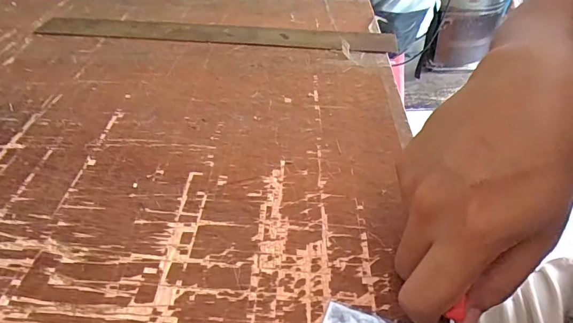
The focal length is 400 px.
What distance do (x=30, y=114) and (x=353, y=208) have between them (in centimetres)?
29.6

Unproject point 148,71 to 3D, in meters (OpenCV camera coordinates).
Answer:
(-0.145, -0.095, 0.420)

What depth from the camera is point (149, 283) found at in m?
0.23

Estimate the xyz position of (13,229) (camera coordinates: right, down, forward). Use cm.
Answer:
(-17.8, 4.4, 25.9)

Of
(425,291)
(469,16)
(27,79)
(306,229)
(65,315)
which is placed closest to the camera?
(425,291)

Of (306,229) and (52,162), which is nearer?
(306,229)

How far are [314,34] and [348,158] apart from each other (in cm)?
23.4

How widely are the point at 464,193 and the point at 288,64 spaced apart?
0.957 feet

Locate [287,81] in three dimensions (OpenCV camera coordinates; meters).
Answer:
(0.001, -0.082, 0.405)

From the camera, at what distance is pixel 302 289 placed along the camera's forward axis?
230 millimetres

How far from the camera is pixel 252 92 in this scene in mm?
386

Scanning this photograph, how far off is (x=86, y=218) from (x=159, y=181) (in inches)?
2.12

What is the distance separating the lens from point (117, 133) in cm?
33.4

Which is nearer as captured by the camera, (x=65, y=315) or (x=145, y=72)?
(x=65, y=315)

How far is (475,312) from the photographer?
19.7 cm

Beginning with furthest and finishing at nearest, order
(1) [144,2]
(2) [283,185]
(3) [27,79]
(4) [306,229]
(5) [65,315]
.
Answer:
(1) [144,2]
(3) [27,79]
(2) [283,185]
(4) [306,229]
(5) [65,315]

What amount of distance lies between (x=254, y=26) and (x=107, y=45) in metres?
0.18

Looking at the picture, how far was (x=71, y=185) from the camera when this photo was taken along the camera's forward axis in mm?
290

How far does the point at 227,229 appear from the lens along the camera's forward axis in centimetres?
26.1

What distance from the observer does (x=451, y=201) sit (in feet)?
0.61

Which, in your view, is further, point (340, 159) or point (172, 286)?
point (340, 159)

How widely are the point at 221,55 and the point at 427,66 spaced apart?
2.00 meters

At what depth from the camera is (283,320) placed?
0.708 feet
